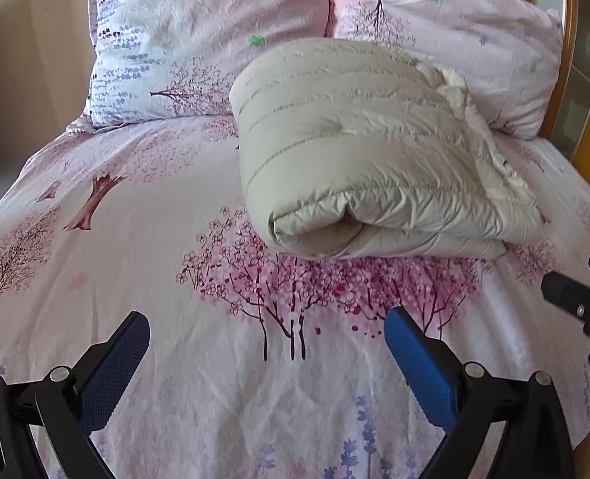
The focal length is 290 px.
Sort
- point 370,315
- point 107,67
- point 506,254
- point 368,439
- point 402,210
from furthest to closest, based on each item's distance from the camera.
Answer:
1. point 107,67
2. point 506,254
3. point 370,315
4. point 402,210
5. point 368,439

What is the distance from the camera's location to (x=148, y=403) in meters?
0.131

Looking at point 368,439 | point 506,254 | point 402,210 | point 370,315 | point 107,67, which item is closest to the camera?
point 368,439

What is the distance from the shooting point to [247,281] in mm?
199

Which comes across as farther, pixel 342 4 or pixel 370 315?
pixel 342 4

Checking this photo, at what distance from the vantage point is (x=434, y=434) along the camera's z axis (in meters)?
0.125

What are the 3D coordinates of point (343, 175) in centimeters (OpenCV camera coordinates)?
(2.7, -3.5, 15.2)

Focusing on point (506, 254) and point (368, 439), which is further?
point (506, 254)

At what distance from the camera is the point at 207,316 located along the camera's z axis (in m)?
0.178

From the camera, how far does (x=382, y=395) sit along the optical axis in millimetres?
146

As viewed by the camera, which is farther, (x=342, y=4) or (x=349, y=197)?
(x=342, y=4)

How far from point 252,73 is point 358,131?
0.492ft

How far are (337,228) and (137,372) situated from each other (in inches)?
6.24

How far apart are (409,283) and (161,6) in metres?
0.481

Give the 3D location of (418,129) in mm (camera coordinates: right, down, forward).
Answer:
(89, -76, 178)

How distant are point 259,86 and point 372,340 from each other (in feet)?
0.738

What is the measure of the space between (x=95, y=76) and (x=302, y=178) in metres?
0.454

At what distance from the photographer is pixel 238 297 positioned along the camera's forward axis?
189 mm

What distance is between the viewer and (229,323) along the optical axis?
0.175 meters

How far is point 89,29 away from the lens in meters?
0.304

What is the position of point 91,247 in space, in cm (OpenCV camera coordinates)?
(-18.1, 0.8, 20.8)

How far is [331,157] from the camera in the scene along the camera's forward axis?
158 millimetres

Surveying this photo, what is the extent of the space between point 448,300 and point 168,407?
205mm
